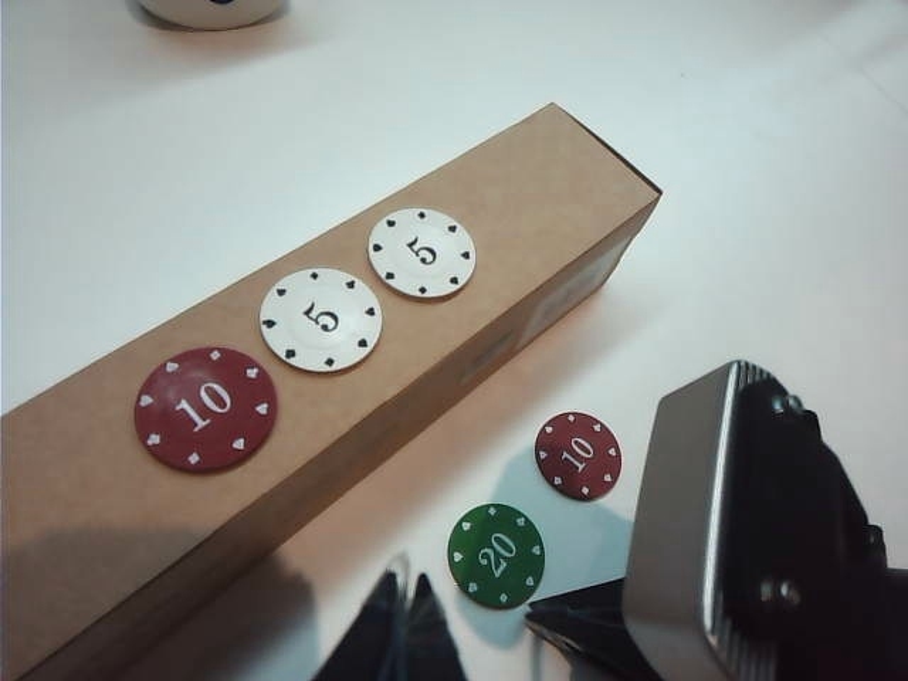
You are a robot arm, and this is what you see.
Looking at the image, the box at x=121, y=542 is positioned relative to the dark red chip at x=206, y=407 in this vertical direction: down.
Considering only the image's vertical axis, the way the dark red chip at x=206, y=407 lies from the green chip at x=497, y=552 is up.
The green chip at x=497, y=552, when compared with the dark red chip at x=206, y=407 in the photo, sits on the right.
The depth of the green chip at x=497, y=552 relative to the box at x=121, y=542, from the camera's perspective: farther.
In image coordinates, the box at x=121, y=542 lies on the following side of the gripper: left.
